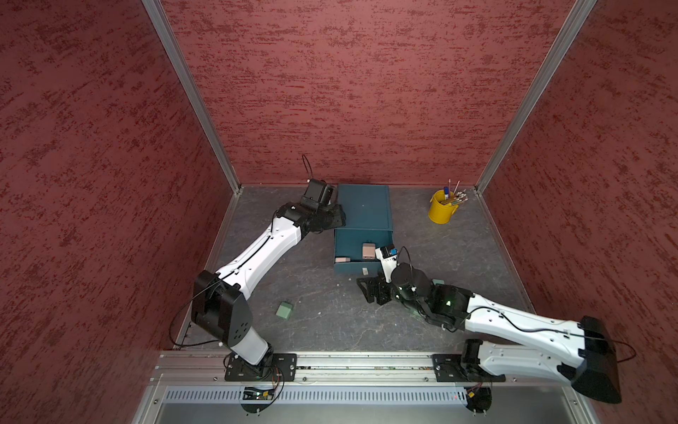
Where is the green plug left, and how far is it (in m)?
(285, 310), 0.842 m
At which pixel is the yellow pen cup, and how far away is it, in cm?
(440, 213), 105.9 cm
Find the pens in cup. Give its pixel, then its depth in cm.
(455, 196), 97.3 cm
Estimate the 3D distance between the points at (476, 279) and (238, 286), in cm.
84.2
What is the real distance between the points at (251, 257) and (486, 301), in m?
0.473
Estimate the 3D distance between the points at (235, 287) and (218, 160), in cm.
84.6
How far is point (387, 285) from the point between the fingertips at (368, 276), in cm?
10.6
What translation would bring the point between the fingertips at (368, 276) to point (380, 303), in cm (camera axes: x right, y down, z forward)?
2.4, 4.1, -10.3
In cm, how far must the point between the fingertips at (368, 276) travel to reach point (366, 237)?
15.7
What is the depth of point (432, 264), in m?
0.985
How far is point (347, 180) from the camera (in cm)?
124.9
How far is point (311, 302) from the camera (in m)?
0.884
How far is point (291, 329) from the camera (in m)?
0.829
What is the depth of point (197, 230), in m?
0.955
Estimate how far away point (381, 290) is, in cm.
64.6
